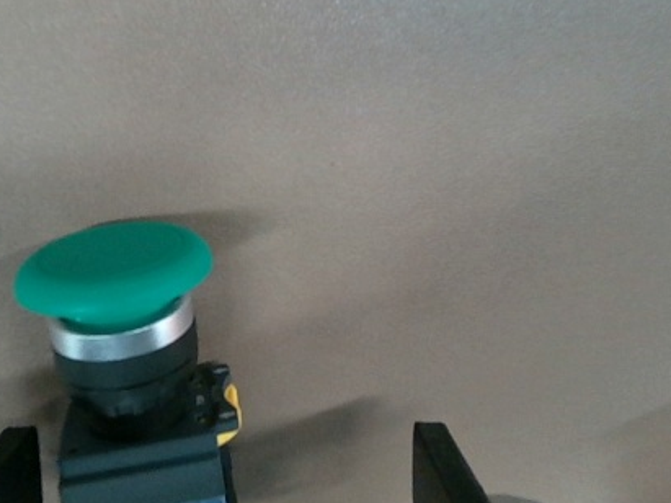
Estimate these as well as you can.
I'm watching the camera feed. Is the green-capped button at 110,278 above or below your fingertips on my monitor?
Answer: above
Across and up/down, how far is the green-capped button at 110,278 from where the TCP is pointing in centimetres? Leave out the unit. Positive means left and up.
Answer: [+2.1, +5.0]
